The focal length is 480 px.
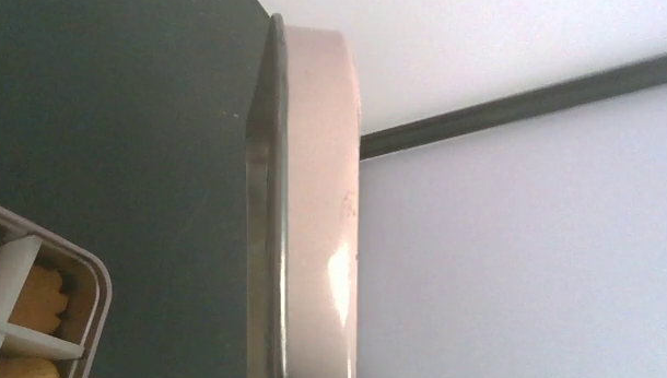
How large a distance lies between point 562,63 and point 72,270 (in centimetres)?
61.0

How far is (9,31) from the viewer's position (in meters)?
0.274

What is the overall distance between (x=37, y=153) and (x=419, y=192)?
518 mm

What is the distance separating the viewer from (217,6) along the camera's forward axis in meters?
0.481

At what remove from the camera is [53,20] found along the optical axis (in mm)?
302

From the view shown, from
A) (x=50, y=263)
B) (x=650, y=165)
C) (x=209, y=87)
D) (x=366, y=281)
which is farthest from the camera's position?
(x=366, y=281)

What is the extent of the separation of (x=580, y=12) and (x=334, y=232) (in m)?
0.598

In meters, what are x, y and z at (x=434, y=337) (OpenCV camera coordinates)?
(0.126, 0.186, 0.606)

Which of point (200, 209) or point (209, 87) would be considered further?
point (209, 87)

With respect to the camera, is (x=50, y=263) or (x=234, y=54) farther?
(x=234, y=54)

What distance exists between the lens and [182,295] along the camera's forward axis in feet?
1.181

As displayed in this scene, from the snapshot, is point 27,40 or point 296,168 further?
point 27,40

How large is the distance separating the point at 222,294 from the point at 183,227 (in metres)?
0.070

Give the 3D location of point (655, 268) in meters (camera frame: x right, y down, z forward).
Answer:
(0.349, 0.086, 0.535)

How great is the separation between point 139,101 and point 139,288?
0.144m

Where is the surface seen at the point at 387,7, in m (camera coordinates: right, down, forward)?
(0.064, -0.219, 0.570)

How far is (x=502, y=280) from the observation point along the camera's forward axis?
0.598 metres

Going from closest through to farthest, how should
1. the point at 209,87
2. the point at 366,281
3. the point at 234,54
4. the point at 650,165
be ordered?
the point at 209,87 < the point at 234,54 < the point at 650,165 < the point at 366,281

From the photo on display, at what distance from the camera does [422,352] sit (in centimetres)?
60.4

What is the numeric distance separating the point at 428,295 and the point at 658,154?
31.8 centimetres

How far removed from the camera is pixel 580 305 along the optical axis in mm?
552

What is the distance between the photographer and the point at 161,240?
1.152 feet

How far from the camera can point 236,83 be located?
0.486m
